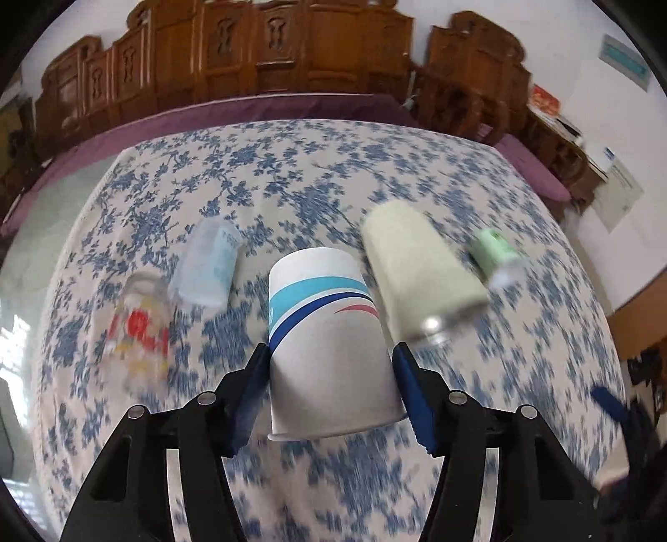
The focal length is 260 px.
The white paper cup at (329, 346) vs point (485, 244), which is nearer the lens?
the white paper cup at (329, 346)
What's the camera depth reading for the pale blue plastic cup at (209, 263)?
20.6 cm
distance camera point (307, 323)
10.4 cm
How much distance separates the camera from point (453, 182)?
40.4 cm
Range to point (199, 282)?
20.7 cm
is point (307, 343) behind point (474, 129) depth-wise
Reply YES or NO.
NO
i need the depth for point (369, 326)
10.9 cm
